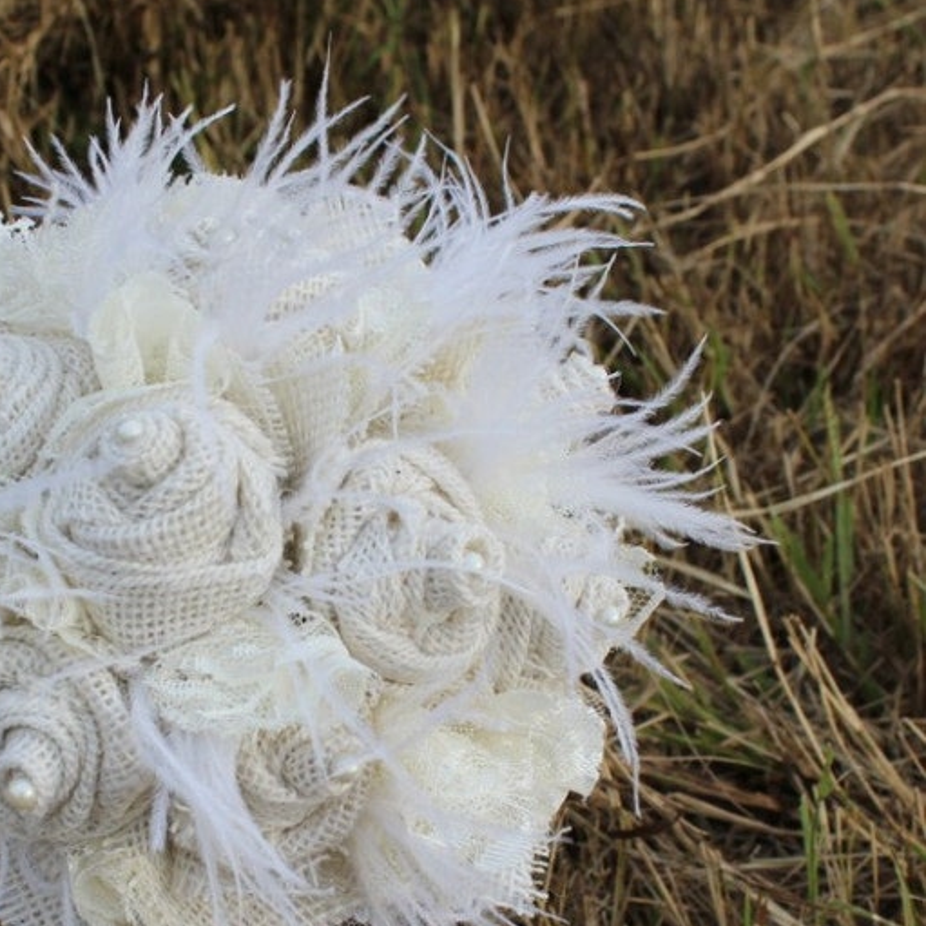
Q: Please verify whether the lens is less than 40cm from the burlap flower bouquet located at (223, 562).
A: no
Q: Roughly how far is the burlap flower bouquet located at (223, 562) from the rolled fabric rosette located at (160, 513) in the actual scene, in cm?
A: 2.3cm
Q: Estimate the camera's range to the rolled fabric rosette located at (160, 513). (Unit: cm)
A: 68.3cm
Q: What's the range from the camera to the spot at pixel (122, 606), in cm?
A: 69.6cm
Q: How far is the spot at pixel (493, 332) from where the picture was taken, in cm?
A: 73.7cm
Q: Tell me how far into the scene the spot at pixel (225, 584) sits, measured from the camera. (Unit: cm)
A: 69.4cm
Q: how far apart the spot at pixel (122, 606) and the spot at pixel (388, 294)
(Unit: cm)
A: 11.1cm
